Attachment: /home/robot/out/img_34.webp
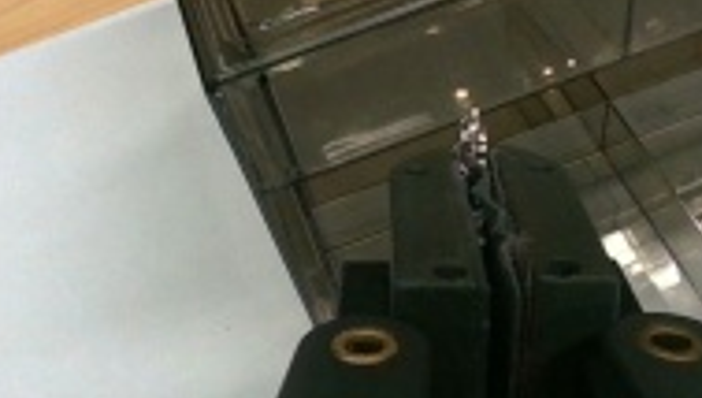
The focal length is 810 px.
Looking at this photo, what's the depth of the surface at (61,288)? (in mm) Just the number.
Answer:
251
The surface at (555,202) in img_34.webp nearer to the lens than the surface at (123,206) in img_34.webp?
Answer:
yes
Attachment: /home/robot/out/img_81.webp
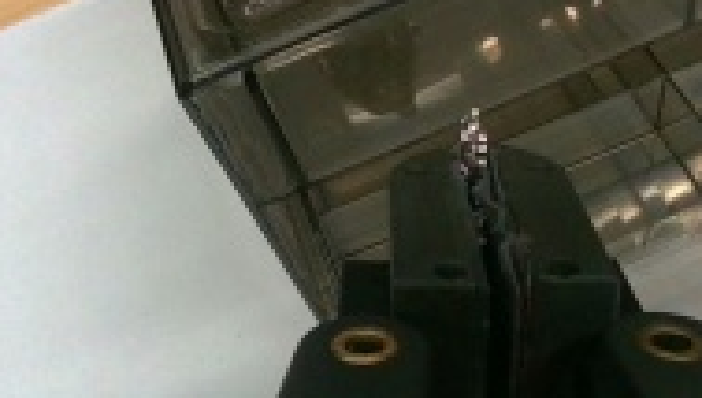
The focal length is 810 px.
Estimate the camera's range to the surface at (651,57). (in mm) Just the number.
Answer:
145
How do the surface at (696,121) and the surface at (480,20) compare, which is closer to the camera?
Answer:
surface at (480,20)
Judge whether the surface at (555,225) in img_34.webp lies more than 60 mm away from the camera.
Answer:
yes
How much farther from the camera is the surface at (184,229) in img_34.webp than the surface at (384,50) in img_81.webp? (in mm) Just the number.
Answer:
137
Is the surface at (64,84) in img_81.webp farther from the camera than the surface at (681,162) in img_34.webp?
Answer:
yes
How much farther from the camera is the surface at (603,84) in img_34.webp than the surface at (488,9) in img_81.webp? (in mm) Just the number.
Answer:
53
